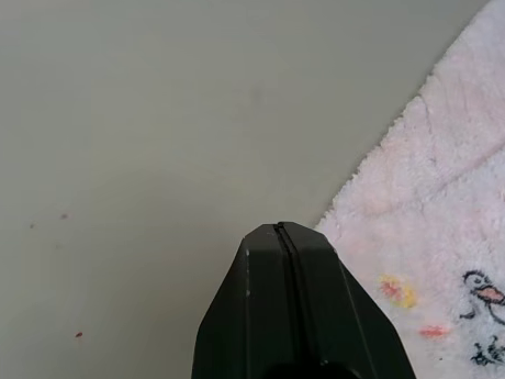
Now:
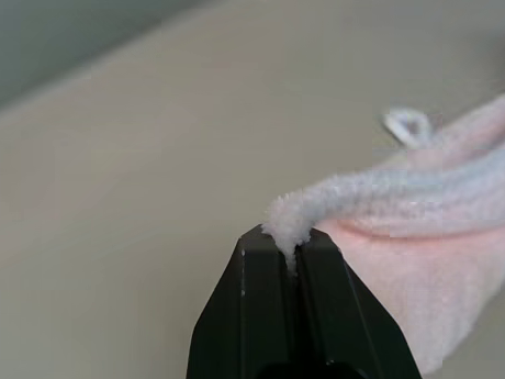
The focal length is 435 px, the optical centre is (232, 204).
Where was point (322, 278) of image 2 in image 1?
on the gripper
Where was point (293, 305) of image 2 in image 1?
on the gripper
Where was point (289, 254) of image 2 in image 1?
on the gripper
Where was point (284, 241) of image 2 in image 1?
moved
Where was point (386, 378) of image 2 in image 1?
on the gripper
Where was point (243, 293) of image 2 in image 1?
on the gripper
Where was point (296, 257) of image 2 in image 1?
on the gripper
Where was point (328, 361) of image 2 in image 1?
on the gripper
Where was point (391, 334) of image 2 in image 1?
on the gripper
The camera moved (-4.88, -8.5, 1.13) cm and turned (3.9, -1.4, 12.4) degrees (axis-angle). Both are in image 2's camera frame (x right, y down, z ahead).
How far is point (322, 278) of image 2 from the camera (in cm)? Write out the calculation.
Same point in image 1: it moves with the camera, so can't triangulate
Depth by eye ≈ 7.1 cm
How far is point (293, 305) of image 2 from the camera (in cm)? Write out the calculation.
Same point in image 1: it moves with the camera, so can't triangulate
Depth by eye ≈ 7.1 cm
